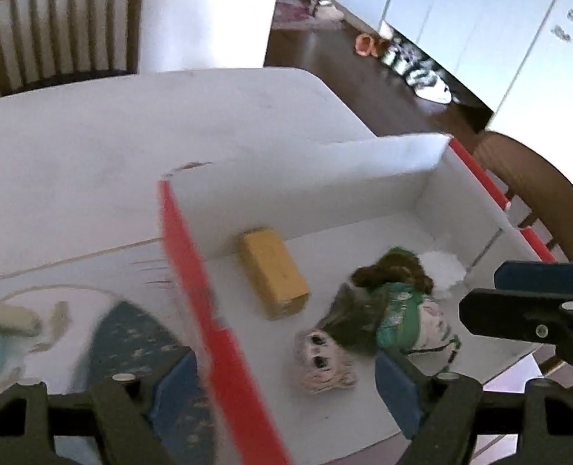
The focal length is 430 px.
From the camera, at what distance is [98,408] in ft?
0.26

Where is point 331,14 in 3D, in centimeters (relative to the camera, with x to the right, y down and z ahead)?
(31.1, -152.4, 272.6)

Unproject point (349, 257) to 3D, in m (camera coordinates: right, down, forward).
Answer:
(0.061, 0.024, 0.416)

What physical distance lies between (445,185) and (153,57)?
1.12 m

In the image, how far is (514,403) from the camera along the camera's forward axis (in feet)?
0.26

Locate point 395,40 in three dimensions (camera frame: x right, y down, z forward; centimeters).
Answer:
(67.4, -120.6, 244.8)

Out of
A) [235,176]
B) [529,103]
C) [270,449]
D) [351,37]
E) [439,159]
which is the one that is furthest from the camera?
[351,37]

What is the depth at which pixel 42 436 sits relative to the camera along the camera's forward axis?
0.07 m

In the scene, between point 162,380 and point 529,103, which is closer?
point 162,380

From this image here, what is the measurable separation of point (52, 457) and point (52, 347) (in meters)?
0.29

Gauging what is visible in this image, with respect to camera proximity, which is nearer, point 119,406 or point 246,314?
point 119,406

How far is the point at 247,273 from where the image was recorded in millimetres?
376

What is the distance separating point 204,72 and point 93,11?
696mm

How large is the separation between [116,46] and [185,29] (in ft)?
0.76

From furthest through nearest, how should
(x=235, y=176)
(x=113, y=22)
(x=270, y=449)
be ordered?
(x=113, y=22), (x=235, y=176), (x=270, y=449)

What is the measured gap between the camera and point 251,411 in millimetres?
221

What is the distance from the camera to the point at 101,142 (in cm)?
45.7

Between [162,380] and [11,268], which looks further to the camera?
[11,268]

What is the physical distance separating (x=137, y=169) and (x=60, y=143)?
10.8 cm

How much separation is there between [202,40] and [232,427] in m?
1.27

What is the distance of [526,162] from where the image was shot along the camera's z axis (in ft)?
1.95

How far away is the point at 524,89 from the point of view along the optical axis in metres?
1.76

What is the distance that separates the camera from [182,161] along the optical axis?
0.46 meters
